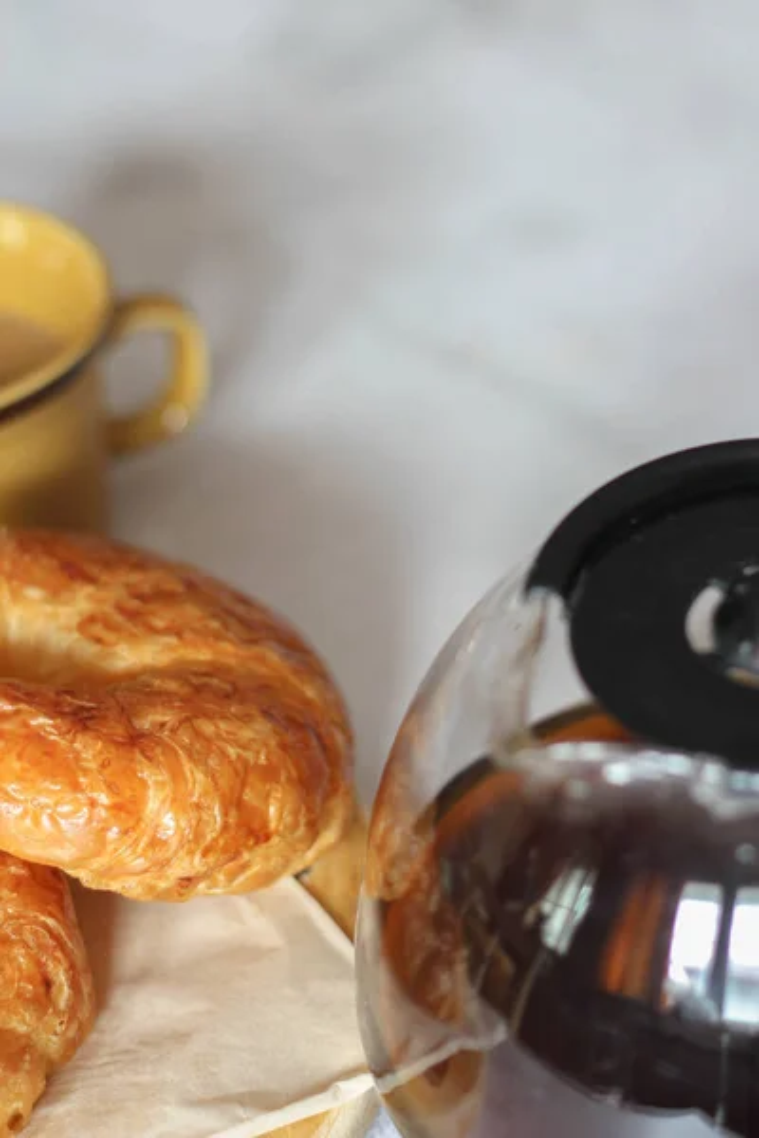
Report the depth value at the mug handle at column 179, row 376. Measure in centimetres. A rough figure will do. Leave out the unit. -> 79
